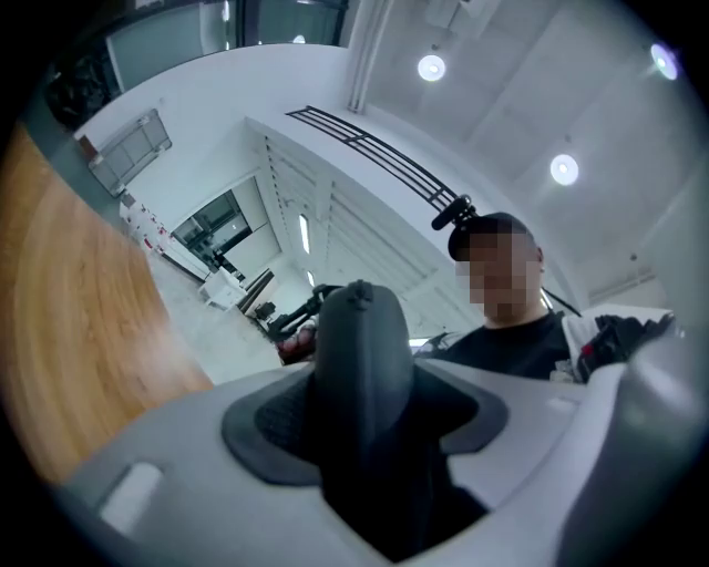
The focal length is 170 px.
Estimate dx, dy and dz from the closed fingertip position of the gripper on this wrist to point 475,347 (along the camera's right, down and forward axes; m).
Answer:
(0.181, 0.054, 0.127)

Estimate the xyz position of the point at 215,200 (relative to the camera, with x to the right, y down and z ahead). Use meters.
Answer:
(-2.765, -1.544, 2.381)

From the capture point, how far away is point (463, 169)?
237.8cm

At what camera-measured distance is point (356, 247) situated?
2525mm

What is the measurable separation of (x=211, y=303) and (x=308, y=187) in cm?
285.9

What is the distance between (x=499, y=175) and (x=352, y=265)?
3.105 meters

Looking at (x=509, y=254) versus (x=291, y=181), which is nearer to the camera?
(x=509, y=254)

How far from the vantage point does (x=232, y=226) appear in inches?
121.52

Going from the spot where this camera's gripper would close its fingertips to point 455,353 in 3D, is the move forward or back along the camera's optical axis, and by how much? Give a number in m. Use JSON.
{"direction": "forward", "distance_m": 0.142}

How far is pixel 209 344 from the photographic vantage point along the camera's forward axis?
238.1 cm

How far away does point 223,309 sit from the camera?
9.733 feet

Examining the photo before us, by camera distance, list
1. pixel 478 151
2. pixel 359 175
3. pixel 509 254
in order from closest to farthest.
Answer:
pixel 509 254 → pixel 359 175 → pixel 478 151

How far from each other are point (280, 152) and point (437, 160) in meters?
2.588

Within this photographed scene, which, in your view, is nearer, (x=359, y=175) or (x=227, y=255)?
(x=359, y=175)

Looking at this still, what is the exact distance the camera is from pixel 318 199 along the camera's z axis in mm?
2129

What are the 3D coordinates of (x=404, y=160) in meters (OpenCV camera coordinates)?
(0.584, -1.678, 1.955)

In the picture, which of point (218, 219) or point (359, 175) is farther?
point (218, 219)

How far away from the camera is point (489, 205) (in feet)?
7.286

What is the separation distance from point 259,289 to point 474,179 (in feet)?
18.981

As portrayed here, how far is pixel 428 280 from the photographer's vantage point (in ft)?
6.503

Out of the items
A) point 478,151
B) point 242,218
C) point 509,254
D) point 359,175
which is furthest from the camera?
point 242,218

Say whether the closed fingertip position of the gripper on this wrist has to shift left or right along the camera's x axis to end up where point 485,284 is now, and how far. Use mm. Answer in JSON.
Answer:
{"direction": "right", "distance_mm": 205}

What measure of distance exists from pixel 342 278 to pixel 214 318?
2.947 metres

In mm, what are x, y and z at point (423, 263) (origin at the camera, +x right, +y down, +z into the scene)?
(698, -222, 1827)

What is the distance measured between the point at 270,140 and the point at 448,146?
3.032 metres

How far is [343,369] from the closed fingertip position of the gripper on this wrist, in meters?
0.048

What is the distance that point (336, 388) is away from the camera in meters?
0.065
